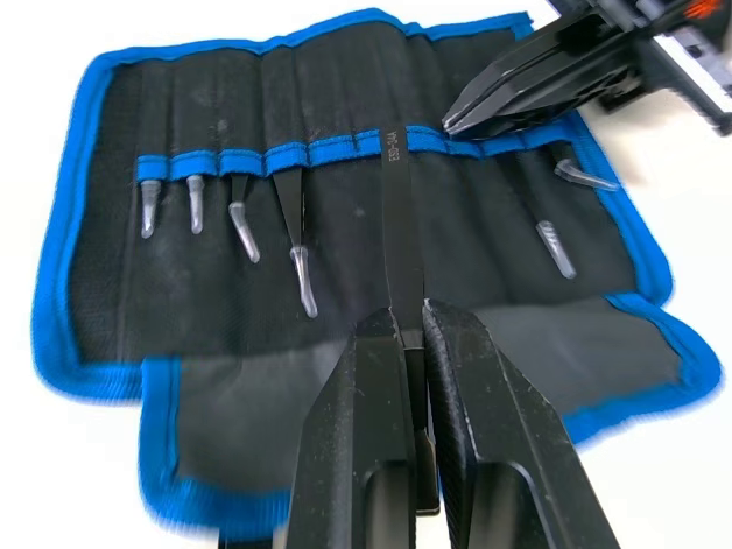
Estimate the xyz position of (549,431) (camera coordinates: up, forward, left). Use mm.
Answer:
(-21, 61, -25)

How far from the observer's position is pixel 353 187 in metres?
0.19

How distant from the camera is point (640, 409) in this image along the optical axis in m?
0.15

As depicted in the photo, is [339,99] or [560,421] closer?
[560,421]

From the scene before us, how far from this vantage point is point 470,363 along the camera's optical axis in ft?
0.23

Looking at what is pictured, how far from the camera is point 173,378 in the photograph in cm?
15.3

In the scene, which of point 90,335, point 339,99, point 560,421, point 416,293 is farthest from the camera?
point 339,99

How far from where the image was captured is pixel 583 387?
157 millimetres

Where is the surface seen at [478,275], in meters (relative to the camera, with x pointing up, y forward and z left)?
(0.000, 0.177, -0.043)

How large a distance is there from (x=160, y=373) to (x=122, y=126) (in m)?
0.12

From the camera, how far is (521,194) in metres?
0.20

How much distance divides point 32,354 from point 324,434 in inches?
5.77

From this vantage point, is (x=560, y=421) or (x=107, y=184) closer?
(x=560, y=421)

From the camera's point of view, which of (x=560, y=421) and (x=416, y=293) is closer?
(x=560, y=421)

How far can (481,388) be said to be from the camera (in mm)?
67

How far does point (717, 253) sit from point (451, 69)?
0.15 m

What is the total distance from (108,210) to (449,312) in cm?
15.8

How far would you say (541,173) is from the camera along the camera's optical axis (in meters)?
0.20

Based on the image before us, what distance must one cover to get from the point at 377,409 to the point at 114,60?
0.25 meters

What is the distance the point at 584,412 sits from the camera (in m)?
0.15

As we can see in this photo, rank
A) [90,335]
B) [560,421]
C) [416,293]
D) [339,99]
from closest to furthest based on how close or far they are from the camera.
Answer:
[560,421]
[416,293]
[90,335]
[339,99]

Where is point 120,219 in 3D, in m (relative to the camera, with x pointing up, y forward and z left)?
(0.022, 0.183, 0.098)

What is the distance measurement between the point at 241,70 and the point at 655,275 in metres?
0.21
